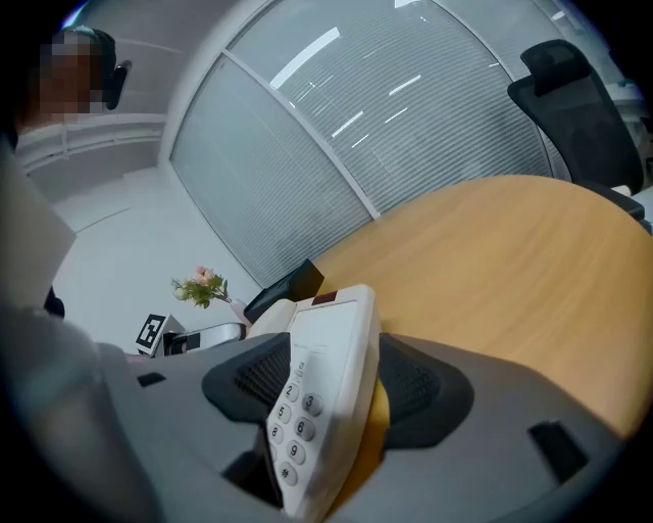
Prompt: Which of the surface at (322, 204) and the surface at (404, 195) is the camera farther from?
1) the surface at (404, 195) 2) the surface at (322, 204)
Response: 2

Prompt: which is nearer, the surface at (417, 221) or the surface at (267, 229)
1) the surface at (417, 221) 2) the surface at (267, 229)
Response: 1

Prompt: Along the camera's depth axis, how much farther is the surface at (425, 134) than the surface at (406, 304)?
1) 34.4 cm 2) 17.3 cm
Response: 1

